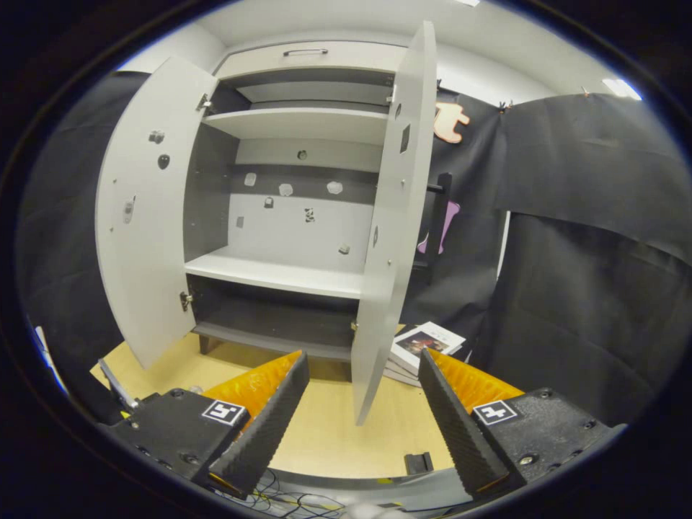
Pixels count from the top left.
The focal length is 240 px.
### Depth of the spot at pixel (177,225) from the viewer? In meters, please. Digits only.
0.444

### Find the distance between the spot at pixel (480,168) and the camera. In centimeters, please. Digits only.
91.7

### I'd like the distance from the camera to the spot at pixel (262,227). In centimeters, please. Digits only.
73.3

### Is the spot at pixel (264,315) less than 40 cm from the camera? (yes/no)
no

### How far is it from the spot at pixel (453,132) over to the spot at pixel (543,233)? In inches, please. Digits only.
26.6

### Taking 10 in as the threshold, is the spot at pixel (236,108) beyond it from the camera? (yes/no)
yes

